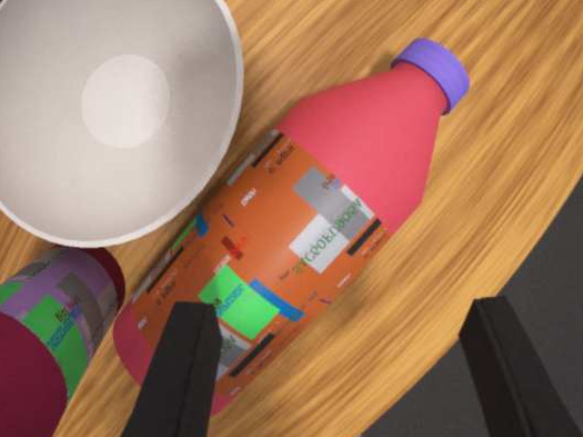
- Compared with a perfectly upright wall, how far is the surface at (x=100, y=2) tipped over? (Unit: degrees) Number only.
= 33
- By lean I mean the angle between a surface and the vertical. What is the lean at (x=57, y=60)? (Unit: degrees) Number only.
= 39
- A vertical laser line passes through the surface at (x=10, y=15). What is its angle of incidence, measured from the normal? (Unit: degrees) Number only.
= 78
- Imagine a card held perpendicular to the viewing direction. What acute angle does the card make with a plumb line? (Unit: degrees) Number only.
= 75
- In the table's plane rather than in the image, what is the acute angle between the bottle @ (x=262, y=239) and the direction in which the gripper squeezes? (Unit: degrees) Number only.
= 47
